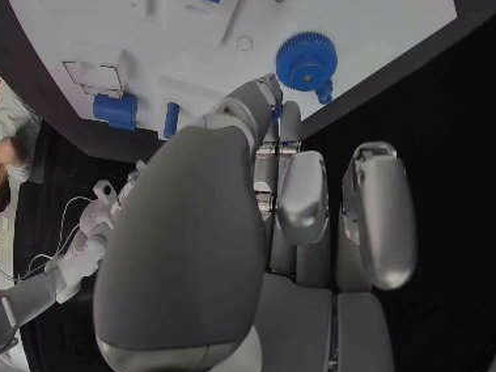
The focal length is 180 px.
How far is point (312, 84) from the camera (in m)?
0.154
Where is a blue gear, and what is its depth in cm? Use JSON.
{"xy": [305, 62], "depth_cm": 13.4}
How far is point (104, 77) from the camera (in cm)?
15.1
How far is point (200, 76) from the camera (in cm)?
18.5
